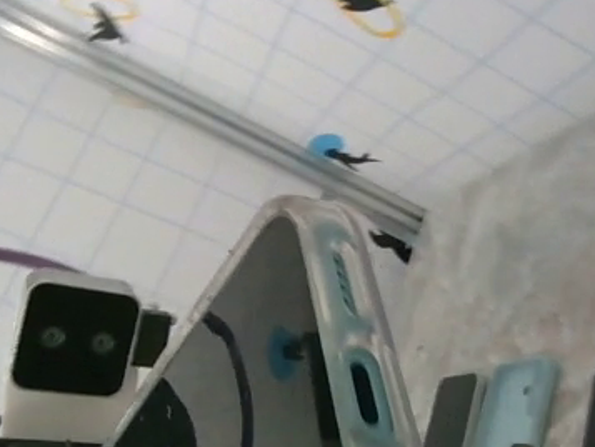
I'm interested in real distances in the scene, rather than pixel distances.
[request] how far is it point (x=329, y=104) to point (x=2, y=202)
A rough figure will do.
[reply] 41 cm
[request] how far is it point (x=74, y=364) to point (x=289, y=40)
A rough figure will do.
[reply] 53 cm
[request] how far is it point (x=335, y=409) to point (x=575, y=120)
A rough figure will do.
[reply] 62 cm
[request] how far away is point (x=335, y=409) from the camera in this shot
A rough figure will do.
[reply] 8 cm
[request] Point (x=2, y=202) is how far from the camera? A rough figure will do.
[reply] 80 cm
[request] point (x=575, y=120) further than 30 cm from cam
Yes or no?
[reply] Yes
